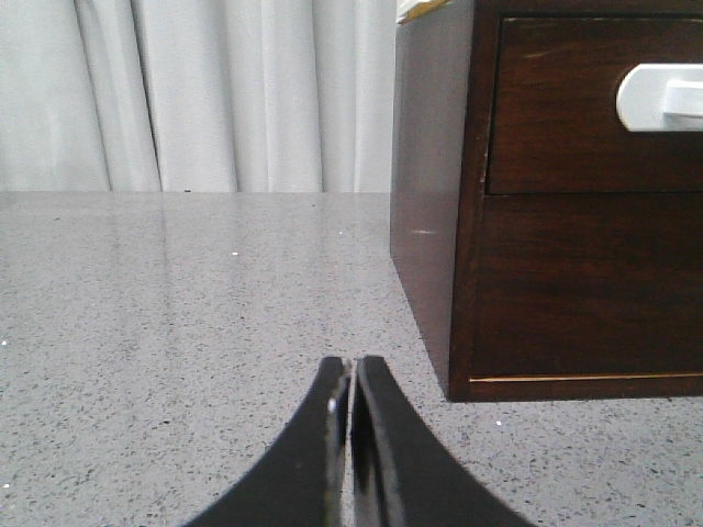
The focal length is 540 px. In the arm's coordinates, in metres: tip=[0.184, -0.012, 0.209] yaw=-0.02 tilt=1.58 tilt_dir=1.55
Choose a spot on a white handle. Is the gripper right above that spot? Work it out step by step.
White handle: pixel (659, 98)
Spot straight below the gripper: below the picture
Error right in the picture ≈ 0.140 m
Error up in the picture ≈ 0.154 m
Picture right, in the arm's axes = (cos(yaw), sin(yaw)) = (cos(-0.02), sin(-0.02)) = (1.000, -0.020)
Picture up, in the arm's axes = (-sin(yaw), cos(yaw)) = (0.020, 1.000)
Move = error right × picture right + error up × picture up = 0.140 × (1.000, -0.020) + 0.154 × (0.020, 1.000) = (0.143, 0.151) m
New position = tip + move = (0.184, -0.012) + (0.143, 0.151) = (0.327, 0.139) m
Distance to move = √(0.143² + 0.151²) = 0.208 m
Lined up (within 0.02 m)? 0.208 ≥ 0.02, so no
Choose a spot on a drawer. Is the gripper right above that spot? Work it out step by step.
Drawer: pixel (571, 110)
Spot straight below the gripper: below the picture
Error right in the picture ≈ 0.102 m
Error up in the picture ≈ 0.156 m
Picture right, in the arm's axes = (cos(yaw), sin(yaw)) = (cos(-0.02), sin(-0.02)) = (1.000, -0.020)
Picture up, in the arm's axes = (-sin(yaw), cos(yaw)) = (0.020, 1.000)
Move = error right × picture right + error up × picture up = 0.102 × (1.000, -0.020) + 0.156 × (0.020, 1.000) = (0.105, 0.154) m
New position = tip + move = (0.184, -0.012) + (0.105, 0.154) = (0.289, 0.142) m
Distance to move = √(0.105² + 0.154²) = 0.186 m
Lined up (within 0.02 m)? 0.186 ≥ 0.02, so no
